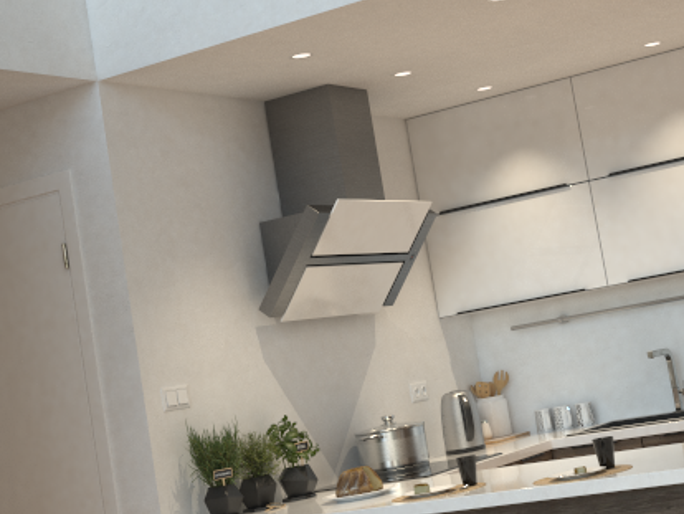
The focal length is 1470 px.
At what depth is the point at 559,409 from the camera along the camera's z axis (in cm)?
673

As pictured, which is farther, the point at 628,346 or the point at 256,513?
the point at 628,346

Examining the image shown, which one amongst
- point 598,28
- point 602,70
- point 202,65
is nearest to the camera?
point 202,65

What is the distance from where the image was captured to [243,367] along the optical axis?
5528mm

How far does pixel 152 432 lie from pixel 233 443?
11.5 inches

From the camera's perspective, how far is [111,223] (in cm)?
512

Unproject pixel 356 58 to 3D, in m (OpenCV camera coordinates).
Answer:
(0.05, -0.73, 5.39)

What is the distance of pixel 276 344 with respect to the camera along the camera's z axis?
5.73 meters

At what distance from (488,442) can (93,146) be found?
8.03ft

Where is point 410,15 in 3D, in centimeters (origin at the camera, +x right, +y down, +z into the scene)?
(23, -80, 485)

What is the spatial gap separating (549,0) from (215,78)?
1.26 m

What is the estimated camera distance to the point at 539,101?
21.3 ft

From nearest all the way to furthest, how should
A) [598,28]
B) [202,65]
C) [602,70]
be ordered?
1. [202,65]
2. [598,28]
3. [602,70]

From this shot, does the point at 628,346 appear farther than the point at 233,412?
Yes

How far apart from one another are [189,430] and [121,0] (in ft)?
4.91

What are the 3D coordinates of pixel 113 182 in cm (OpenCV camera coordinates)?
(-77, -26, 511)

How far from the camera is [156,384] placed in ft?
16.8

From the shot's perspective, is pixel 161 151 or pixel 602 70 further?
pixel 602 70

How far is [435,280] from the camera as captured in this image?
22.4ft

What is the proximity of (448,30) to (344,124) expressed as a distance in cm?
81

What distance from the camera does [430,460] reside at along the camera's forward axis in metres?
6.29

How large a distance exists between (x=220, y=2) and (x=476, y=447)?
2445mm

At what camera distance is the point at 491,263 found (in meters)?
6.65
